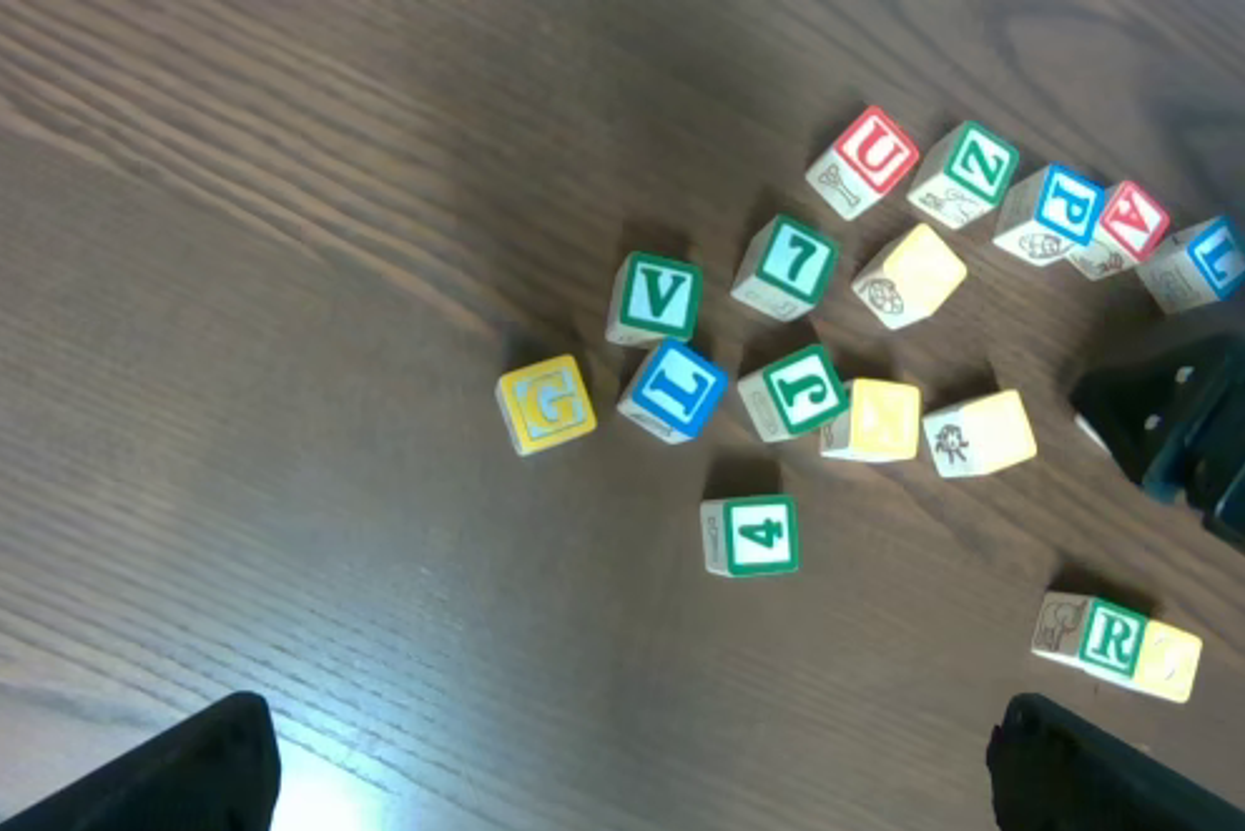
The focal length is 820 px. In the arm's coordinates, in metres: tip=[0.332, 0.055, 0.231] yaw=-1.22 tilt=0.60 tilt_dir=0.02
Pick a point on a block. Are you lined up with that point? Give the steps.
Block: at (869, 154)
Where the gripper would land if lowered vertically: (493, 595)
Error right in the image ≈ 0.149 m
Error up in the image ≈ 0.186 m
Image right, in the arm's axes = (cos(yaw), sin(yaw)) = (cos(-1.22), sin(-1.22)) = (0.344, -0.939)
Image up, in the arm's axes = (-sin(yaw), cos(yaw)) = (0.939, 0.344)
Move = error right × image right + error up × image up = 0.149 × (0.344, -0.939) + 0.186 × (0.939, 0.344) = (0.226, -0.076) m
Goal = tip + move = (0.332, 0.055) + (0.226, -0.076) = (0.558, -0.021) m
Distance to move = √(0.226² + (-0.076)²) = 0.238 m
Lined up (within 0.02 m)? 0.238 ≥ 0.02, so no
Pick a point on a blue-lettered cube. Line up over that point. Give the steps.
Blue-lettered cube: at (676, 390)
Where the gripper would land if lowered vertically: (493, 595)
Error right in the image ≈ 0.066 m
Error up in the image ≈ 0.081 m
Image right, in the arm's axes = (cos(yaw), sin(yaw)) = (cos(-1.22), sin(-1.22)) = (0.344, -0.939)
Image up, in the arm's axes = (-sin(yaw), cos(yaw)) = (0.939, 0.344)
Move = error right × image right + error up × image up = 0.066 × (0.344, -0.939) + 0.081 × (0.939, 0.344) = (0.099, -0.034) m
Goal = tip + move = (0.332, 0.055) + (0.099, -0.034) = (0.431, 0.021) m
Distance to move = √(0.099² + (-0.034)²) = 0.105 m
Lined up already (within 0.02 m)? 0.105 ≥ 0.02, so no
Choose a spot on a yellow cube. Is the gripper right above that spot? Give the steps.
Yellow cube: at (540, 392)
Where the gripper would land if lowered vertically: (493, 595)
Error right in the image ≈ 0.013 m
Error up in the image ≈ 0.077 m
Image right, in the arm's axes = (cos(yaw), sin(yaw)) = (cos(-1.22), sin(-1.22)) = (0.344, -0.939)
Image up, in the arm's axes = (-sin(yaw), cos(yaw)) = (0.939, 0.344)
Move = error right × image right + error up × image up = 0.013 × (0.344, -0.939) + 0.077 × (0.939, 0.344) = (0.077, 0.014) m
Goal = tip + move = (0.332, 0.055) + (0.077, 0.014) = (0.409, 0.069) m
Distance to move = √(0.077² + 0.014²) = 0.078 m
Lined up (within 0.02 m)? 0.078 ≥ 0.02, so no
